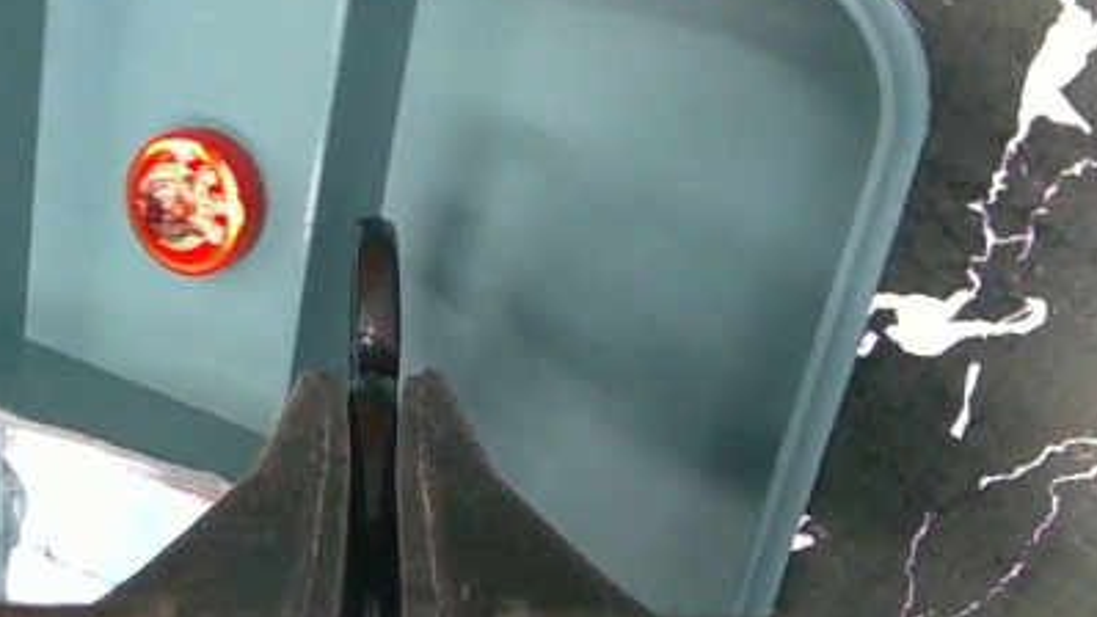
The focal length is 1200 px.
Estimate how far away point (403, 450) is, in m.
0.111
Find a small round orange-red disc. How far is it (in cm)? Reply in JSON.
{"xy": [191, 183], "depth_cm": 20.7}
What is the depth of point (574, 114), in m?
0.183
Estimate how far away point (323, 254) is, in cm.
19.3
